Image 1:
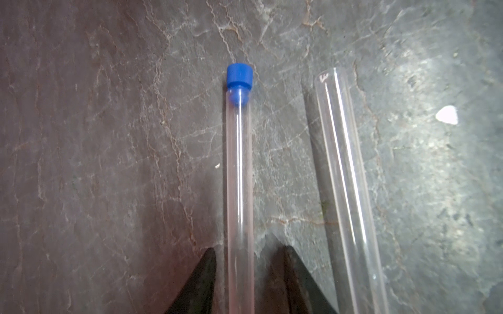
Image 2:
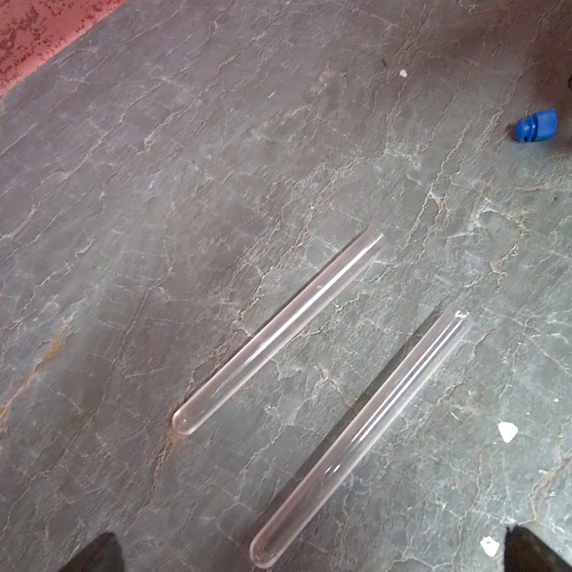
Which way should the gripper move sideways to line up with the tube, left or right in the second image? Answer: right
